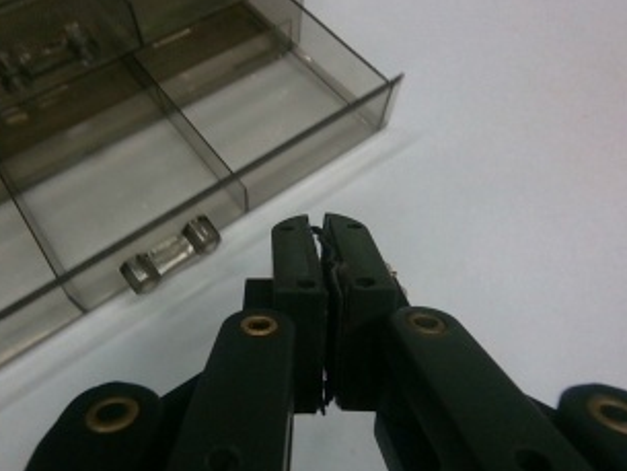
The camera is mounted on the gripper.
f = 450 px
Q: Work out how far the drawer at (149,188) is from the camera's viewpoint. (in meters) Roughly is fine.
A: 0.19 m
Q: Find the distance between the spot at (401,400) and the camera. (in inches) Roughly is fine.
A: 3 in
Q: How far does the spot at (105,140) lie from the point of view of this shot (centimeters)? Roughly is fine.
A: 19 cm
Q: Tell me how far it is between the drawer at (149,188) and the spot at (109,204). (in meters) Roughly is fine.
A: 0.02 m
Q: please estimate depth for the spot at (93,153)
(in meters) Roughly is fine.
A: 0.19 m
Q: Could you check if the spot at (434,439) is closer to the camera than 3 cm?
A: no
